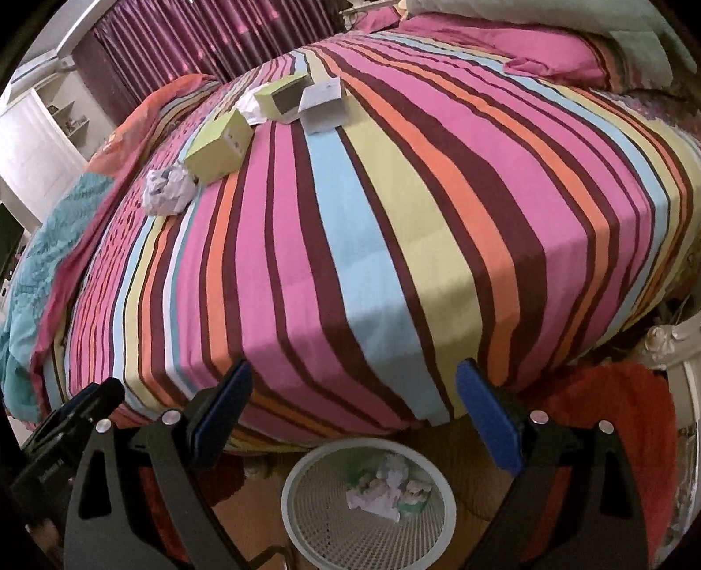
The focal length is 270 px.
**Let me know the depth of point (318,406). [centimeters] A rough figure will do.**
approx. 19 cm

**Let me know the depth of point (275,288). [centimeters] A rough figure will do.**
approx. 16 cm

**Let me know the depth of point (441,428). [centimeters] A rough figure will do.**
approx. 48 cm

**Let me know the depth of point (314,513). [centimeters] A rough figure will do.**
approx. 34 cm

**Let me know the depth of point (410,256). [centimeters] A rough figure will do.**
approx. 14 cm

